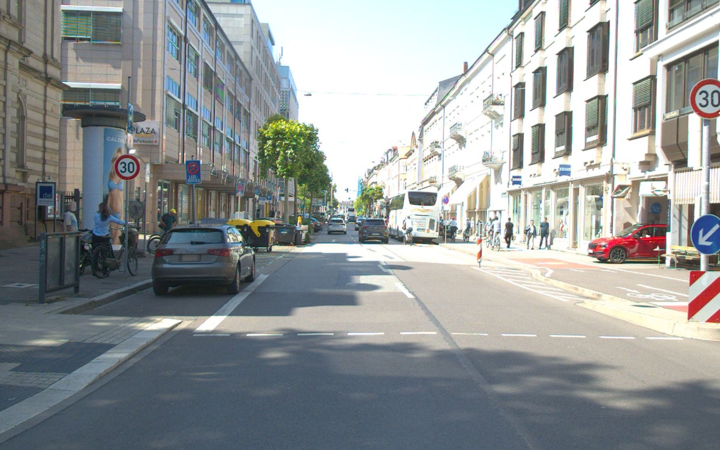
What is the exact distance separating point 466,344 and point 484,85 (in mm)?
49827

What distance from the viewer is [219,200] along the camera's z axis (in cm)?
6189

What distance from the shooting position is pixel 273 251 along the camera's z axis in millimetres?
32280

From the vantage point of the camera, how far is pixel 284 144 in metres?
39.7

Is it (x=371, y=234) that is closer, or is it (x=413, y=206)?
(x=371, y=234)

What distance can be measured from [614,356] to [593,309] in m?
4.78

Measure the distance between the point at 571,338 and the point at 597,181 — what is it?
921 inches

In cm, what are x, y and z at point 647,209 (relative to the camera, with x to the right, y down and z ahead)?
(1268, -64, 2852)

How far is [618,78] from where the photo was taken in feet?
93.9

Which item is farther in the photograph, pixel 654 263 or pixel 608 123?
pixel 608 123

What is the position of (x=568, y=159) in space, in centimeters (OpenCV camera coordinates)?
(1120, -337, 3470)

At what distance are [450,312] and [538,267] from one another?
1376cm

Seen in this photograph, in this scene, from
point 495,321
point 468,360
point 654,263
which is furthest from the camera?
point 654,263

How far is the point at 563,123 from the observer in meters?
35.1

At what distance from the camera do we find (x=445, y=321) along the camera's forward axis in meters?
10.2

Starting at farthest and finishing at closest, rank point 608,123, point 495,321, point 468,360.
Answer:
point 608,123
point 495,321
point 468,360

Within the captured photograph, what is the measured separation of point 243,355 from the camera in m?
7.58

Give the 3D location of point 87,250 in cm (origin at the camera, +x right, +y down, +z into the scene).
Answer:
(-640, 58, 1529)

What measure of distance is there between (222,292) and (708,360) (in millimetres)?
9297

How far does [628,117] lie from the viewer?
2861 cm

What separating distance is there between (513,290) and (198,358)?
32.4ft

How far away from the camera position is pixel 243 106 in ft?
239

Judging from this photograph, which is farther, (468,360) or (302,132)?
(302,132)
